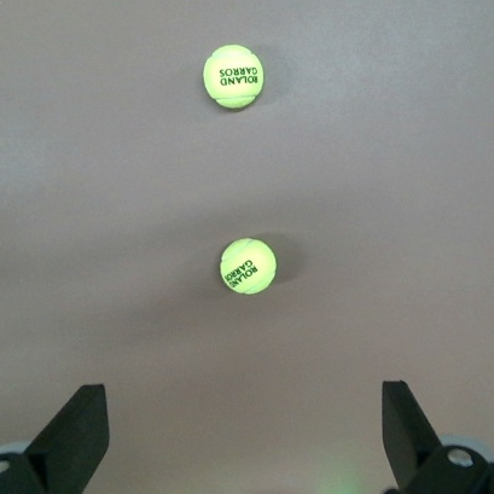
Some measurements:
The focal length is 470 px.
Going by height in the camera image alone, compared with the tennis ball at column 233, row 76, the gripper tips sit lower.
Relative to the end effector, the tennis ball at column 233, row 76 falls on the left.
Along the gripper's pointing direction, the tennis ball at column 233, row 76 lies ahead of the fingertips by 364 millimeters.
